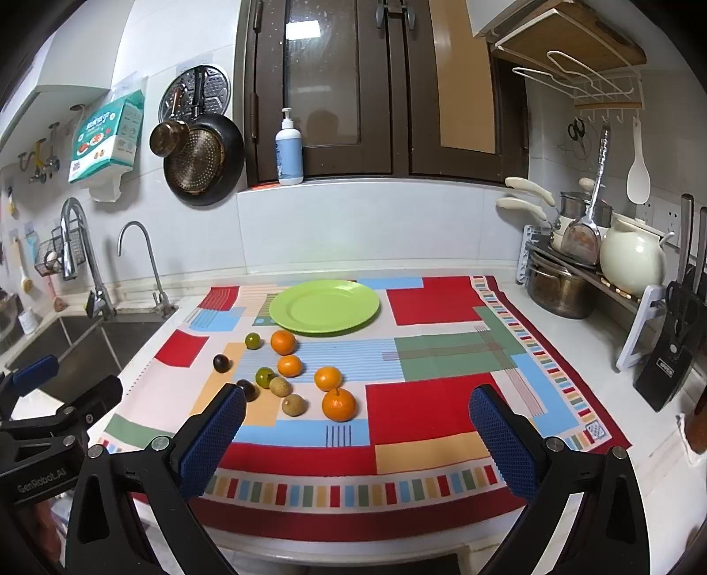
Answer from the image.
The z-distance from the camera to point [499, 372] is 359 millimetres.
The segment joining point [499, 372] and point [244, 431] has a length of 359 millimetres.
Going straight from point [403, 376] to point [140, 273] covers 773 millimetres.
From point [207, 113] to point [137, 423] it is 632 millimetres.
